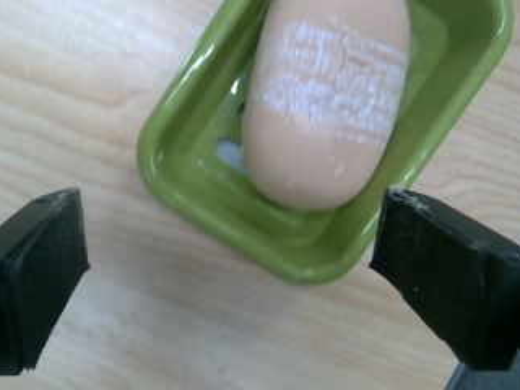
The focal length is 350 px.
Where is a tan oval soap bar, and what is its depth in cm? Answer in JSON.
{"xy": [327, 80], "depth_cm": 11.1}
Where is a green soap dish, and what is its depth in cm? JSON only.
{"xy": [307, 246], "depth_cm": 13.9}
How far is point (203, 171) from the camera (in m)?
0.133
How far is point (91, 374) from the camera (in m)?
0.170
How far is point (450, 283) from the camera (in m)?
0.069
